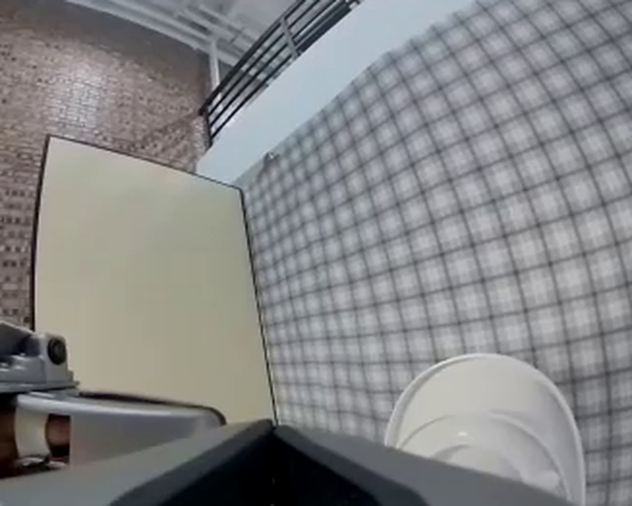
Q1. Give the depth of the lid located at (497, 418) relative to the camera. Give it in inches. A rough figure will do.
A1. 15 inches

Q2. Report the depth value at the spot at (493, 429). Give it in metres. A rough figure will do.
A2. 0.37 metres

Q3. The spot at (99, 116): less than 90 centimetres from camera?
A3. no

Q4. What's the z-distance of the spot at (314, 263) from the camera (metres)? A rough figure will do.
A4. 1.01 metres

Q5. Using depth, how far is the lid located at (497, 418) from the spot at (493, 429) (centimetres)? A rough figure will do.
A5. 2 centimetres

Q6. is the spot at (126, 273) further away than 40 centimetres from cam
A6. yes

